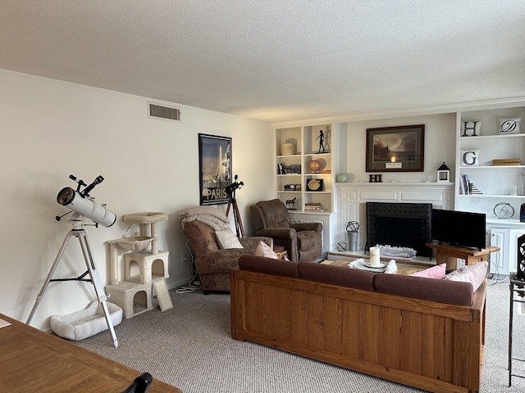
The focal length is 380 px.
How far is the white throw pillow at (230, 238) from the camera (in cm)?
471.1
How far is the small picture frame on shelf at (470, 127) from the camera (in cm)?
537.1
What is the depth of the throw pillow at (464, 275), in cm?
257.4
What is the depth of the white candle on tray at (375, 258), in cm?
382.4
